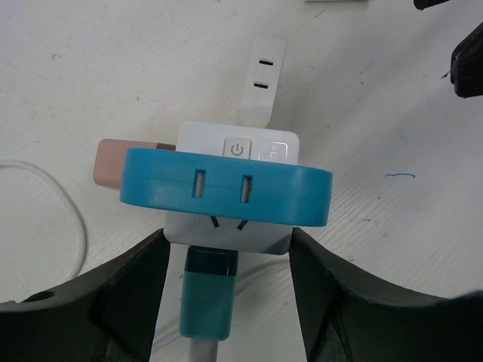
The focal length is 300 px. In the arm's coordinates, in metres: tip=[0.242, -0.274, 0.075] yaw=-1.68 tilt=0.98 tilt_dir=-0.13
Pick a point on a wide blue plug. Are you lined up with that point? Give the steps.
Wide blue plug: pixel (226, 185)
Going straight down, the gripper lands at: (230, 231)
Error right in the picture ≈ -0.001 m
Error up in the picture ≈ 0.017 m
Picture right, in the arm's axes = (cos(yaw), sin(yaw)) = (cos(-1.68), sin(-1.68)) = (-0.109, -0.994)
Picture up, in the arm's axes = (-sin(yaw), cos(yaw)) = (0.994, -0.109)
Move = error right * picture right + error up * picture up = -0.001 * (-0.109, -0.994) + 0.017 * (0.994, -0.109) = (0.017, -0.001) m
Target = tip + move = (0.242, -0.274) + (0.017, -0.001) = (0.259, -0.275) m
Distance to move = sqrt(0.017^2 + (-0.001)^2) = 0.017 m
Lined up (within 0.02 m)? 0.017 < 0.02, so yes
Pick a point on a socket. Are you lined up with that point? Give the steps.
Socket: pixel (201, 137)
Going straight down, the gripper lands at: (230, 231)
Error right in the picture ≈ -0.014 m
Error up in the picture ≈ 0.045 m
Picture right, in the arm's axes = (cos(yaw), sin(yaw)) = (cos(-1.68), sin(-1.68)) = (-0.109, -0.994)
Picture up, in the arm's axes = (-sin(yaw), cos(yaw)) = (0.994, -0.109)
Move = error right * picture right + error up * picture up = -0.014 * (-0.109, -0.994) + 0.045 * (0.994, -0.109) = (0.046, 0.009) m
Target = tip + move = (0.242, -0.274) + (0.046, 0.009) = (0.288, -0.265) m
Distance to move = sqrt(0.046^2 + 0.009^2) = 0.047 m
Lined up (within 0.02 m)? 0.047 >= 0.02, so no
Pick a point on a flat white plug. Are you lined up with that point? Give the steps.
Flat white plug: pixel (264, 80)
Going straight down, the gripper lands at: (230, 231)
Error right in the picture ≈ 0.017 m
Error up in the picture ≈ 0.076 m
Picture right, in the arm's axes = (cos(yaw), sin(yaw)) = (cos(-1.68), sin(-1.68)) = (-0.109, -0.994)
Picture up, in the arm's axes = (-sin(yaw), cos(yaw)) = (0.994, -0.109)
Move = error right * picture right + error up * picture up = 0.017 * (-0.109, -0.994) + 0.076 * (0.994, -0.109) = (0.074, -0.025) m
Target = tip + move = (0.242, -0.274) + (0.074, -0.025) = (0.316, -0.299) m
Distance to move = sqrt(0.074^2 + (-0.025)^2) = 0.078 m
Lined up (within 0.02 m)? 0.078 >= 0.02, so no
